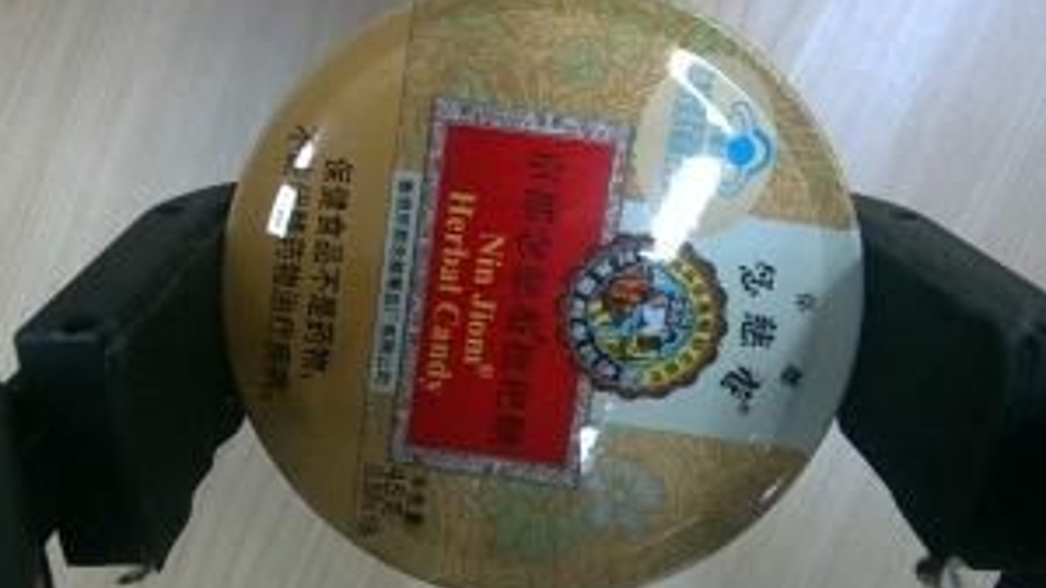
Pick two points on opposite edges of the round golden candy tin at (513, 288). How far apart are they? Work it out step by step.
True span ≈ 6.9 cm
Opposite edges: (229, 288), (858, 288)
Apparent span = 858 − 229 = 629 px
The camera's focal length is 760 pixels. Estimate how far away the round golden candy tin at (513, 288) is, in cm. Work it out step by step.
Depth = focal length × true span ÷ apparent span = 760 × 6.9 ÷ 629 = 8.3 cm
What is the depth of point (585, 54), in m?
0.08
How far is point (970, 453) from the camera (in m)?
0.07
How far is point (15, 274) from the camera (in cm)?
25.8
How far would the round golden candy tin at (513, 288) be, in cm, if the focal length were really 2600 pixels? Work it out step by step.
Depth = focal length × true span ÷ apparent span = 2600 × 6.9 ÷ 629 = 28.5 cm
